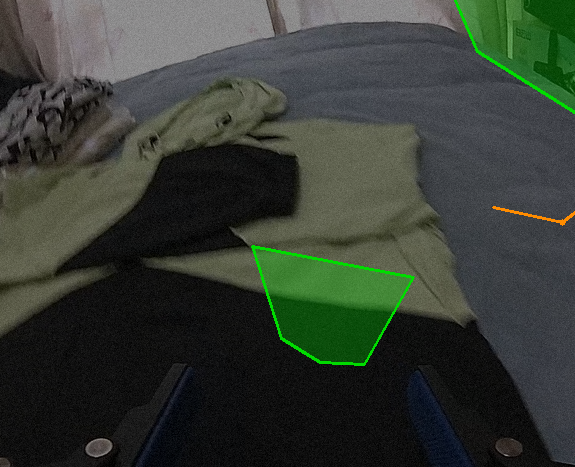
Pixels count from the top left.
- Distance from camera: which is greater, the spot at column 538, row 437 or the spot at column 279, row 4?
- the spot at column 279, row 4
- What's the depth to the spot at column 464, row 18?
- roughly 1.32 m
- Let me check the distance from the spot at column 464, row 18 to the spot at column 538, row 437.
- roughly 1.68 m
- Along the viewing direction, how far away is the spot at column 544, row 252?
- roughly 0.30 m
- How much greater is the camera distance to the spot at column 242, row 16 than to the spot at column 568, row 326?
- roughly 1.32 m
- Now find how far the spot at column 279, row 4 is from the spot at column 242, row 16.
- roughly 0.18 m
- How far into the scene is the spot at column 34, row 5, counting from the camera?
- roughly 1.44 m
